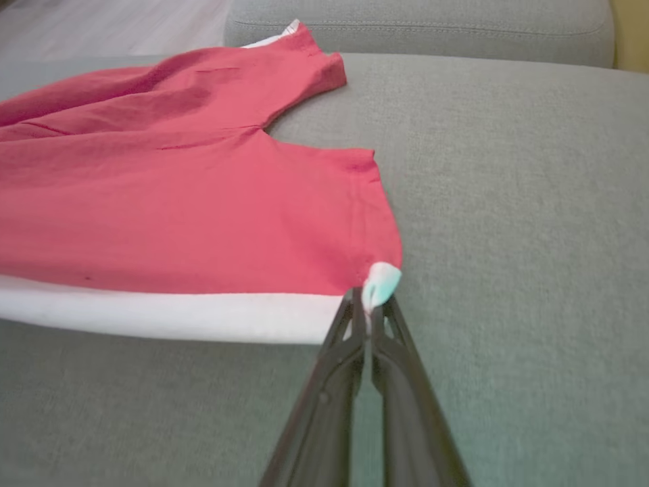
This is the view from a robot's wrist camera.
Where along the depth axis is the point at (644, 102), counting from the camera in millimeters? Answer in JSON. -> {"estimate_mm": 264}
How much distance separates the camera from the point at (514, 235) in millimeters? Answer in JSON. -> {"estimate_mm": 203}
The point at (369, 40): how much farther than the point at (180, 283) in millimeters? Answer in JSON. -> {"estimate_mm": 267}
How far from the camera would you say the point at (413, 232) is in millimeters? Answer in JSON. -> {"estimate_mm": 215}
Let me know how far beyond the point at (268, 218) the point at (514, 69) sits along the viewing direction. Measure in millimeters. Answer in JSON. -> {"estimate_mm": 95}
